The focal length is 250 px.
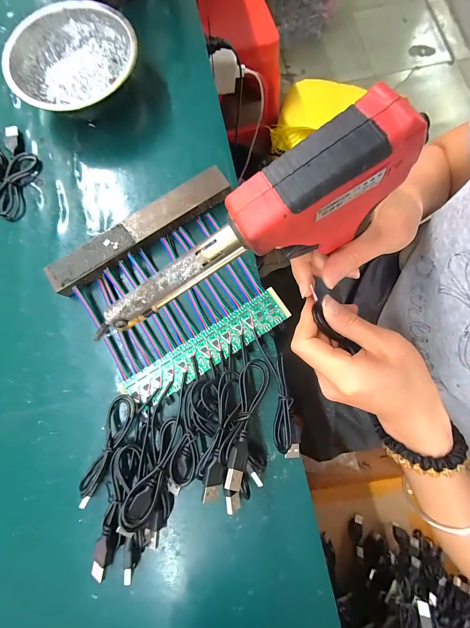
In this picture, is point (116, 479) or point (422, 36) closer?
point (116, 479)

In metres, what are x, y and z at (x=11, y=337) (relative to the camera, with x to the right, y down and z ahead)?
(-0.213, 0.022, 0.235)

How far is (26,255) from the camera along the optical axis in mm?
248

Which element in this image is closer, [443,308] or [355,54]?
[443,308]

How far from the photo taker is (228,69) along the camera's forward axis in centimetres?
42.7

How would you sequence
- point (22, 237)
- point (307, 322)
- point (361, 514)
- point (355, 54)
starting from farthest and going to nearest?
point (355, 54), point (361, 514), point (22, 237), point (307, 322)

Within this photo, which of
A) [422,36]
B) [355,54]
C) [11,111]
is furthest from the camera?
[355,54]

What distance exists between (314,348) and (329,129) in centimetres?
12.3

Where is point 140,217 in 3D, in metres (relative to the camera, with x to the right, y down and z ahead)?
(-0.090, -0.091, 0.233)

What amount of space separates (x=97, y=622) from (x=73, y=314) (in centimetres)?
24.6

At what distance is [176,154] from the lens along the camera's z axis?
0.27 meters

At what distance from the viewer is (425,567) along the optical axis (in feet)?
1.42

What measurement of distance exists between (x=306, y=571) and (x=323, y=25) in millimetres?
1737

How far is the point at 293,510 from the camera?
20.8 cm

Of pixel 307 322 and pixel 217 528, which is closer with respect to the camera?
pixel 307 322

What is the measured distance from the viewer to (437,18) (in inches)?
39.32

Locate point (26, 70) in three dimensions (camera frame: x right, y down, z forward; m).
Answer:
(-0.222, -0.258, 0.257)

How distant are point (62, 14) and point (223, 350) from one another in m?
0.40

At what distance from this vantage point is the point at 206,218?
24.9 cm

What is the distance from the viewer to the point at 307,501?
0.21 meters

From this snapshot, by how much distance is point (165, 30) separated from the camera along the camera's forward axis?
312 mm

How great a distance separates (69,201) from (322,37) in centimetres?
149.6

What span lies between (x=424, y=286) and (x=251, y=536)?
267 millimetres
